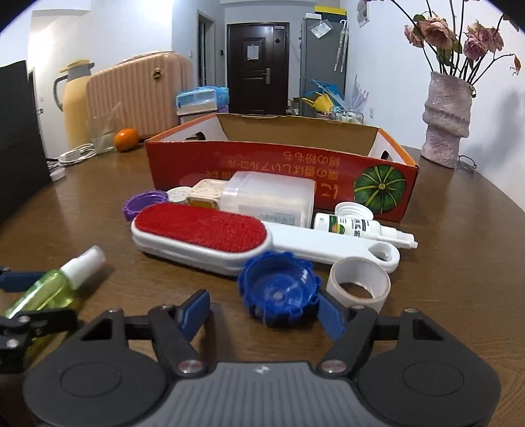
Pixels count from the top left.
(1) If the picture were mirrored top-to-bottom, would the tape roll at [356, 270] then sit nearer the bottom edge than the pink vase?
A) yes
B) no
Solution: B)
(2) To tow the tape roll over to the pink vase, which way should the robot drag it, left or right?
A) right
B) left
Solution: A)
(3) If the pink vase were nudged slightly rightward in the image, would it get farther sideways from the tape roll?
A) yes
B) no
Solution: A)
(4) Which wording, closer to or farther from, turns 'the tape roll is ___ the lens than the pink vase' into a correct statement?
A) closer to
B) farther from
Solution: A)
